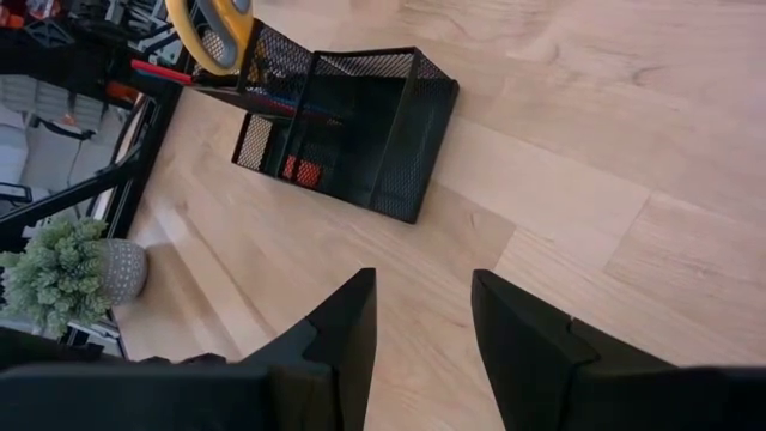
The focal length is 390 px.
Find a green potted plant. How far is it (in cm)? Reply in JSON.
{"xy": [76, 274], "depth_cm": 46.2}
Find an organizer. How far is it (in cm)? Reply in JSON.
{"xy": [350, 109], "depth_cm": 33.0}
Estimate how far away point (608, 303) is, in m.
0.20
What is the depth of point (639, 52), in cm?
20.5
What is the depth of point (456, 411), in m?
0.23
